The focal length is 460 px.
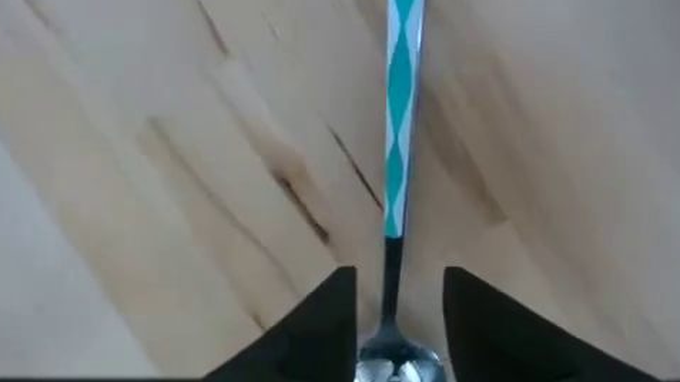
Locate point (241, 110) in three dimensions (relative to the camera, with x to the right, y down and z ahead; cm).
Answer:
(-3.0, -2.5, 14.5)

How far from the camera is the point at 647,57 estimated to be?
4.74 inches

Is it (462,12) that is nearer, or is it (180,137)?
(462,12)

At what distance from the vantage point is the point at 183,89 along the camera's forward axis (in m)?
0.15

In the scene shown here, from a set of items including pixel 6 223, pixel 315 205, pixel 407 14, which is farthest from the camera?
pixel 6 223

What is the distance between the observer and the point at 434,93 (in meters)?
0.13

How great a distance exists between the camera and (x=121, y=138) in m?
0.15

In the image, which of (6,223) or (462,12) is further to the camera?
(6,223)

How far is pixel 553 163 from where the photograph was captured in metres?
0.13

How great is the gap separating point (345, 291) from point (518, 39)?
86 millimetres

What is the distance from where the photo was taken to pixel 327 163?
0.467ft

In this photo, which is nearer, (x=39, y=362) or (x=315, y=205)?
(x=315, y=205)

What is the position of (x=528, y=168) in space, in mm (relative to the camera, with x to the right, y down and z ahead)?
(54, -6, 131)

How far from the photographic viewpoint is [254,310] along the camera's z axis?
0.15m

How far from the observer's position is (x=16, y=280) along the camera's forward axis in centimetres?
17.2

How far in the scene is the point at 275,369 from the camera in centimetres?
6.1

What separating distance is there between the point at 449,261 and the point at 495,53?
2.42 inches

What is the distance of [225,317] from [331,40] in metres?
0.10

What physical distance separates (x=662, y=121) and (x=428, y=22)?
69 mm

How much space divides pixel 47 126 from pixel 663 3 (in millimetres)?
190

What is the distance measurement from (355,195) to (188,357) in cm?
8.4

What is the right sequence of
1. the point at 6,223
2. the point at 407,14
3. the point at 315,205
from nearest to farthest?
the point at 407,14, the point at 315,205, the point at 6,223

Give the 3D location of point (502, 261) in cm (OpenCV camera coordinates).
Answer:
(4.9, 2.1, 13.6)
